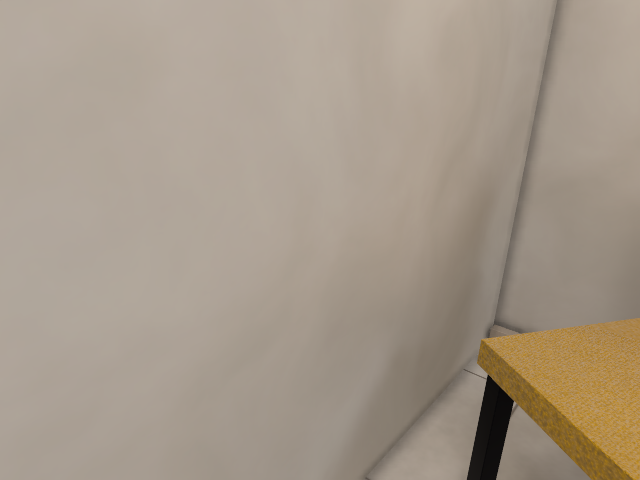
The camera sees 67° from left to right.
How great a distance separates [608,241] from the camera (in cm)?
150.5

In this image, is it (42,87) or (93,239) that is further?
(93,239)

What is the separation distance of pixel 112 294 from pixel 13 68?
23.3 centimetres

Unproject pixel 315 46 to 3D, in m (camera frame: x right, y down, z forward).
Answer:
(-0.006, -0.264, 0.666)

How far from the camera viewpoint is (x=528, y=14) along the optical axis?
4.182 ft

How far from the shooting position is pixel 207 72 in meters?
0.539

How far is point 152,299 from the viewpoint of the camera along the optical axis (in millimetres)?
559

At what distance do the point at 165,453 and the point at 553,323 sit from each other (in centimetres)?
144.3

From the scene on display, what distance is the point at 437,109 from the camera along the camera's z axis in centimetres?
100.3

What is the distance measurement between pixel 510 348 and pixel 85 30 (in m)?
0.902

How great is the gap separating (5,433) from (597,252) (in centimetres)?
159.2

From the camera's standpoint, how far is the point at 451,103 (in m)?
1.048

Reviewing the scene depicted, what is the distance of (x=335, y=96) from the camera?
0.728m

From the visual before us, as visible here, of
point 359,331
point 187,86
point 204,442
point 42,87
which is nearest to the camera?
point 42,87

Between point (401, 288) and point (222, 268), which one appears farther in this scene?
point (401, 288)

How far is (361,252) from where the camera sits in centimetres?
90.8

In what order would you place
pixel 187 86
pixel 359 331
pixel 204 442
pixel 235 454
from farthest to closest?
pixel 359 331 → pixel 235 454 → pixel 204 442 → pixel 187 86

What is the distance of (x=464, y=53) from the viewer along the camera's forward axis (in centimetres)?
103.5

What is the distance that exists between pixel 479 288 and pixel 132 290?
1.253 metres

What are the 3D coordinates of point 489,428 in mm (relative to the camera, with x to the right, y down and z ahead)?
(358, 398, 1031)

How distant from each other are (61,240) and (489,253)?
134.0 cm

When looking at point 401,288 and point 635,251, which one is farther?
point 635,251

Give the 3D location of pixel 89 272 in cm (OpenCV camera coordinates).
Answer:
(-23.1, 3.3, 49.0)
